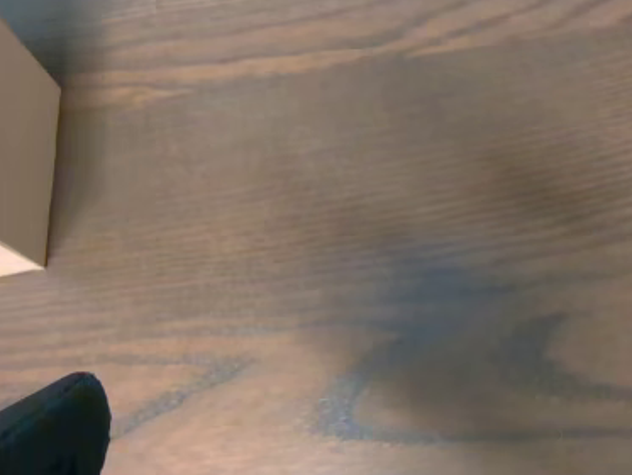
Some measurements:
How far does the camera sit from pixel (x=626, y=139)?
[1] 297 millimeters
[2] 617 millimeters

1

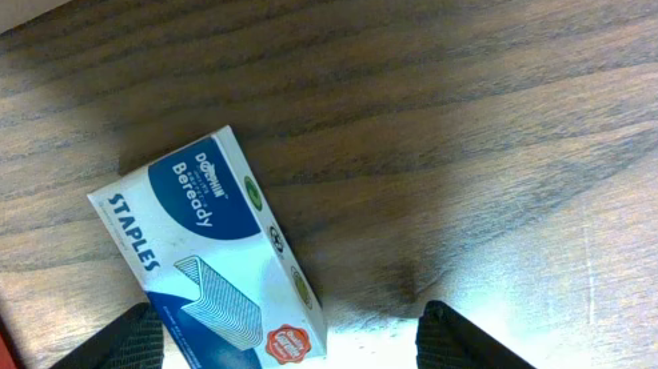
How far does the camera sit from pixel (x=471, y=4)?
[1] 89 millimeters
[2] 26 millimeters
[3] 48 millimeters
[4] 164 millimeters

1

